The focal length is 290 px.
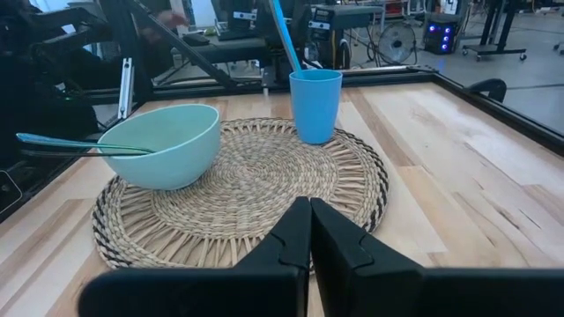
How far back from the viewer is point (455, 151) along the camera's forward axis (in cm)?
41.9

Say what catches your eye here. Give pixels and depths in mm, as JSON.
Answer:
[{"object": "blue cup", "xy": [315, 105], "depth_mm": 417}]

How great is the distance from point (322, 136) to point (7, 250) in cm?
40.8

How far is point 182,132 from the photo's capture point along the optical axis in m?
0.43

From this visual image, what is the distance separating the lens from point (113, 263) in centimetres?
27.3

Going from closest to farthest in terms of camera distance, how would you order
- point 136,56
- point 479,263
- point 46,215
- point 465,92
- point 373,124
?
point 479,263 < point 46,215 < point 373,124 < point 465,92 < point 136,56

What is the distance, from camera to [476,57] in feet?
15.35

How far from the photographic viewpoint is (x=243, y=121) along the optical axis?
0.56m

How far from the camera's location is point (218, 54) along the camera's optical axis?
1036mm

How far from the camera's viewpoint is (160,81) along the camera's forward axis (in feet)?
2.58

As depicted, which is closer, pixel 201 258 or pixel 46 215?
pixel 201 258

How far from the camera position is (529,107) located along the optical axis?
2890mm

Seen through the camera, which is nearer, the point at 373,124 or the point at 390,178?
the point at 390,178

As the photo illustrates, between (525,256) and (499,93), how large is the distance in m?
0.46

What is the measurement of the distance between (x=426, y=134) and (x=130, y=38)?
66.7 cm

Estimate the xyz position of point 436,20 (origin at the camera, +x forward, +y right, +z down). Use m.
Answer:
(4.854, 2.629, -2.393)

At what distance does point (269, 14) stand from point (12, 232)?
467mm

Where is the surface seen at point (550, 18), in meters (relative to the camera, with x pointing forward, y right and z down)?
(5.125, 4.818, -2.564)
